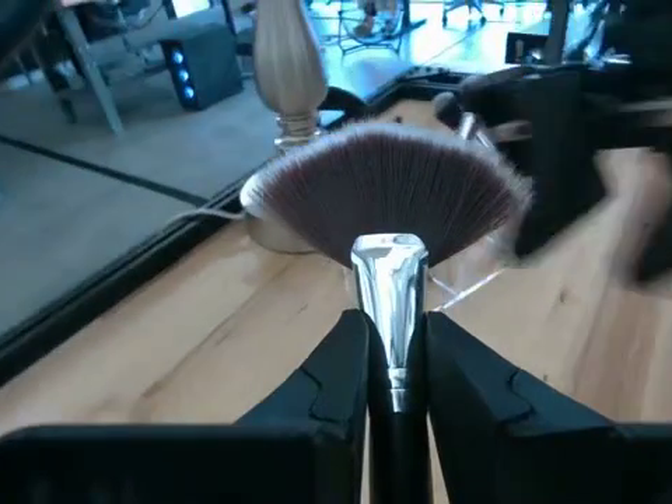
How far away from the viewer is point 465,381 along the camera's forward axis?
0.234 feet

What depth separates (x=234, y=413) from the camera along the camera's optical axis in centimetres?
27.4

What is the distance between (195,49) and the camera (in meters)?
3.23

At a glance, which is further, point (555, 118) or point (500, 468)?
point (555, 118)

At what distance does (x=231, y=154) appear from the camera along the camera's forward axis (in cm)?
271.2

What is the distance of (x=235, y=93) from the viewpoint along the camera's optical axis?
140.51 inches

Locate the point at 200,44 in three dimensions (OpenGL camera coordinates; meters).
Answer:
(-0.953, 1.473, -3.252)

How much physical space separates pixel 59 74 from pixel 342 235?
4047 mm

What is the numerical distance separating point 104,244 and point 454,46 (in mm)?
2935

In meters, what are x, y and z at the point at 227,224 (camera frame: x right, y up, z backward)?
(-0.104, 0.026, -0.442)

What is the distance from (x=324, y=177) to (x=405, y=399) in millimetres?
62

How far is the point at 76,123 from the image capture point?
3.53m

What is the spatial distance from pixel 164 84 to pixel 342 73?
1640 millimetres

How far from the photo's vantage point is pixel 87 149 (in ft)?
10.13

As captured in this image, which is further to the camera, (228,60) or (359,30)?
(359,30)

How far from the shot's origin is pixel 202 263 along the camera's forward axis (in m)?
0.40

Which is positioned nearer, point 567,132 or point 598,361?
point 567,132

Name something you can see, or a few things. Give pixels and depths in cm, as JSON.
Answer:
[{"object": "silver ferrule", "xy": [389, 287], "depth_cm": 10.3}]
